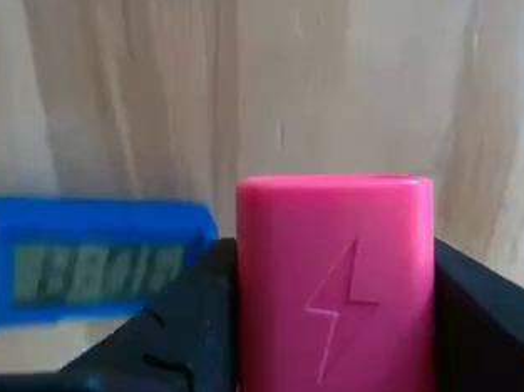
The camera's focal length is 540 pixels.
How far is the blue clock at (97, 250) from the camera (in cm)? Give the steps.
Actual size ≈ 3.4 cm
Edge pixels: (97, 200), (97, 319)
Apparent size = 319 − 200 = 119 px
Depth = focal length × actual size / apparent size = 540 × 3.4 / 119 = 15.4 cm
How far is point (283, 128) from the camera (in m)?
0.167
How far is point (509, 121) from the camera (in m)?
0.202
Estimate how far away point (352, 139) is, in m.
0.178
